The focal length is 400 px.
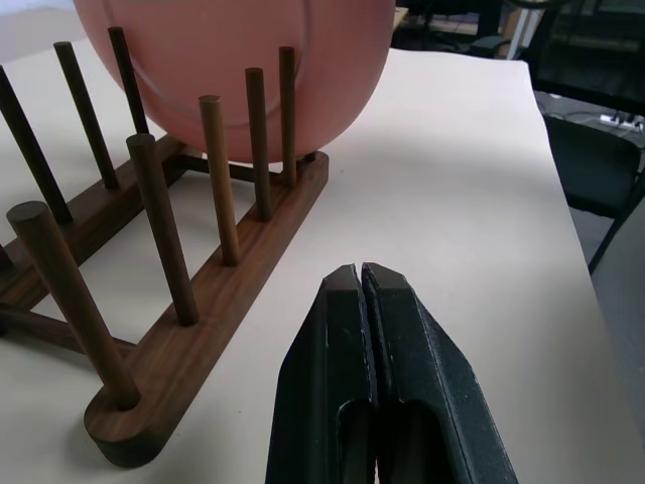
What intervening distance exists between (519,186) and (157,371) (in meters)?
0.27

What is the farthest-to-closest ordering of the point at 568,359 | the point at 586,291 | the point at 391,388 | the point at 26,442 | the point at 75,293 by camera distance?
the point at 586,291
the point at 568,359
the point at 26,442
the point at 75,293
the point at 391,388

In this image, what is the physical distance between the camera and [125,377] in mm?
123

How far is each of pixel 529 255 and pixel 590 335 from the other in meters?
0.06

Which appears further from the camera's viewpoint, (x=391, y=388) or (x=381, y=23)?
(x=381, y=23)

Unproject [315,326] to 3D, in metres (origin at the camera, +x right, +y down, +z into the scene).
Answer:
(-0.001, 0.015, 0.073)

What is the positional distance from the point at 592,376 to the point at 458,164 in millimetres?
187

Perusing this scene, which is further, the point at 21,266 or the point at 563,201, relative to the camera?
the point at 563,201

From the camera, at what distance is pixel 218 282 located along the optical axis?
0.18 metres

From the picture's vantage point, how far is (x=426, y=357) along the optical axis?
6.5 cm

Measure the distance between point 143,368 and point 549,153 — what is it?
13.84 inches

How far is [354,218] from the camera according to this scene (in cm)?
25.4

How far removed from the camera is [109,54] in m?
0.23

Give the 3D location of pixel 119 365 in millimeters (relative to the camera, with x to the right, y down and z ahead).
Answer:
(-61, 37, 119)

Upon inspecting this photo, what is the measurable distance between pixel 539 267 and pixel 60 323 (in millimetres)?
241

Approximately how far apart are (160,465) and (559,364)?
0.547 ft

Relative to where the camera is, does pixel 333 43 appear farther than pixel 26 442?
Yes

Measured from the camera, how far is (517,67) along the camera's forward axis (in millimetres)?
552

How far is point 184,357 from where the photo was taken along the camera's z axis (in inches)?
5.78

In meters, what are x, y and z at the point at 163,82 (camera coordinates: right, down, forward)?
(-0.093, -0.095, 0.234)

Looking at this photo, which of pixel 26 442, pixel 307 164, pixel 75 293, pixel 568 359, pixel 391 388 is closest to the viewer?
pixel 391 388

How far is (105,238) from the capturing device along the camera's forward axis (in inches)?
8.79

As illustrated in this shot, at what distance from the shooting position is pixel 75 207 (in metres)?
0.22
